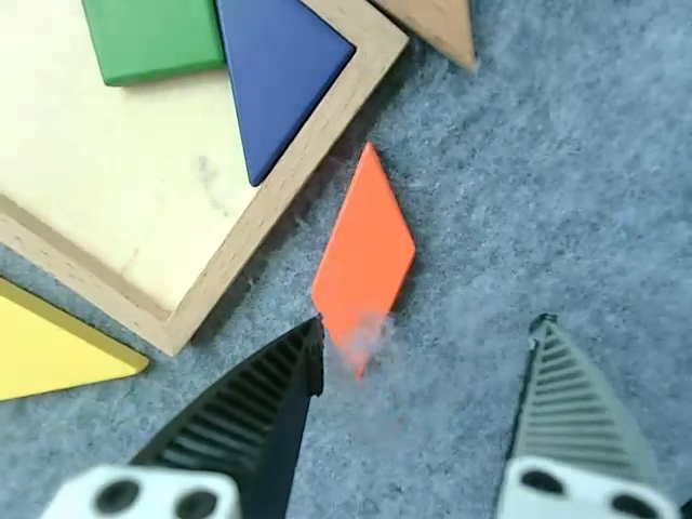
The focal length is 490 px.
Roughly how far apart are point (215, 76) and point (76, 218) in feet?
0.21

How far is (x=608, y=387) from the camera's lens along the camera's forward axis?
94mm

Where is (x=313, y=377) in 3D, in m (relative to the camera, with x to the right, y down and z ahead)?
(-0.008, 0.029, 0.120)

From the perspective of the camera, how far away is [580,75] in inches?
5.08

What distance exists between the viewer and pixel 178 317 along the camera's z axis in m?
0.15

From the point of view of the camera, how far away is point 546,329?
0.11 m

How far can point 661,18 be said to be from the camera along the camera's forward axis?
0.403ft

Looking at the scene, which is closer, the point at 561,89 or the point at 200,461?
the point at 200,461

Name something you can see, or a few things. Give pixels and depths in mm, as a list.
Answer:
- carpet [563, 161]: 136 mm
- tray [275, 195]: 138 mm

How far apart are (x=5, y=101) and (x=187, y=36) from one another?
0.06m

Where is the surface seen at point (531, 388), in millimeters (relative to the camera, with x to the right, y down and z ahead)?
(37, 25, 96)

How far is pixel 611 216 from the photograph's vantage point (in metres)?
0.14

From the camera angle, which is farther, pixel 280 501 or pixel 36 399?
pixel 36 399

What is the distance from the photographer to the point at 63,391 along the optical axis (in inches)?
7.00

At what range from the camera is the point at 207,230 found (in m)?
0.15

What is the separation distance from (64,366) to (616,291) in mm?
177

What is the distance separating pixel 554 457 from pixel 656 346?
0.312ft

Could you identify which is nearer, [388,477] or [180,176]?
[180,176]
